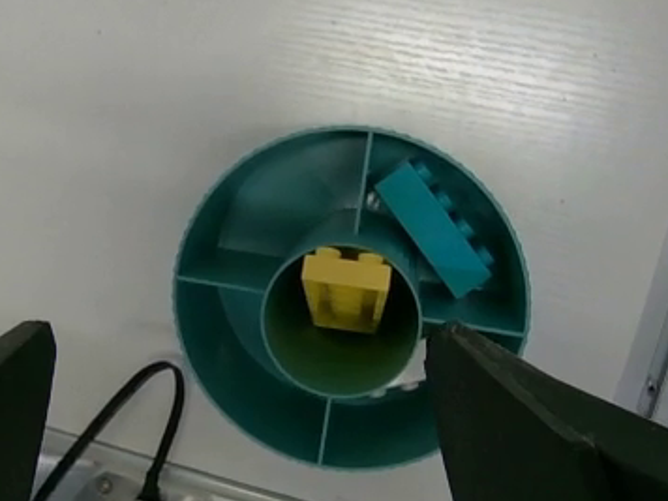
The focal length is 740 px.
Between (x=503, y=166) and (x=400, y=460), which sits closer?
(x=400, y=460)

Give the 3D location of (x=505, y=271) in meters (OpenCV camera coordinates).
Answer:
(0.074, 0.009, 0.335)

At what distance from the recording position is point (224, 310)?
1.244 ft

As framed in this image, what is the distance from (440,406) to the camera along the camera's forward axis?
0.145 meters

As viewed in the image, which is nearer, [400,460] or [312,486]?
[400,460]

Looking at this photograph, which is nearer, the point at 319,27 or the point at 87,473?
the point at 319,27

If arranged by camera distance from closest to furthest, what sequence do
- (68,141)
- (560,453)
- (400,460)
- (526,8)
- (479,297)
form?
(560,453)
(400,460)
(479,297)
(526,8)
(68,141)

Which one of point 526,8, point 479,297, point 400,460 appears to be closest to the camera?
point 400,460

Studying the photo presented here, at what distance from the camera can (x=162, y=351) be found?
16.61 inches

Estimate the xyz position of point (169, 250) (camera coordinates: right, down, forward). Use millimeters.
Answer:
(-93, 0, 410)

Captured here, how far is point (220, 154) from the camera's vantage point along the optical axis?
0.398 metres

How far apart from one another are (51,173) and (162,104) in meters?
0.078

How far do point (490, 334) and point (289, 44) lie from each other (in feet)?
0.596

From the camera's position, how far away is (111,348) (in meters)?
0.424

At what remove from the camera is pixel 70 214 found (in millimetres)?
411

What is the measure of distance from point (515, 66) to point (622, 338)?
5.93 inches

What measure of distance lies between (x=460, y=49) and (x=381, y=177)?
87 millimetres

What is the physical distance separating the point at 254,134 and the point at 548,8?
0.524 ft

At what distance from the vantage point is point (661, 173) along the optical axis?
0.382 metres

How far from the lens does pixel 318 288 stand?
0.286 meters

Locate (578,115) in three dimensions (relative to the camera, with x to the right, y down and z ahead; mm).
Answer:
(120, -67, 380)

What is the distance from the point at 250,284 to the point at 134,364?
5.72 inches

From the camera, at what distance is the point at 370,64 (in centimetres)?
38.3
